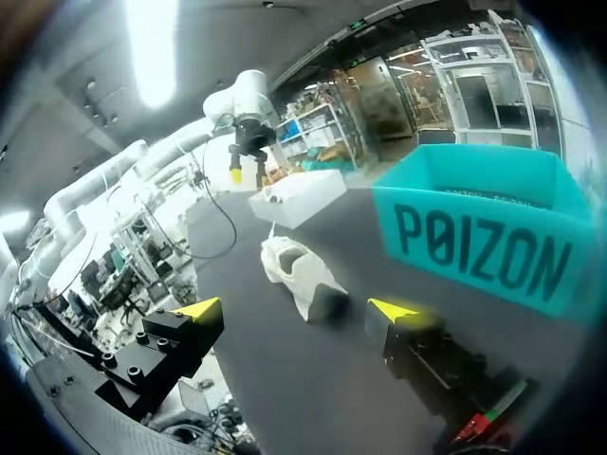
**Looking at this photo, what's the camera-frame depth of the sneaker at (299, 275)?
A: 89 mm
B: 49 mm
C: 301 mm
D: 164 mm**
C: 301 mm

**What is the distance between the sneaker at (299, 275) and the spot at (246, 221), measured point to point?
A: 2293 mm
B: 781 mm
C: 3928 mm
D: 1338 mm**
B: 781 mm

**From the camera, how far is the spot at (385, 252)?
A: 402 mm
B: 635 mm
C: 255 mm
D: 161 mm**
A: 402 mm

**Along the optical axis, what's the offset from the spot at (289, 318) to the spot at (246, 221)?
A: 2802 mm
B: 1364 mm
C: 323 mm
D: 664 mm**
D: 664 mm

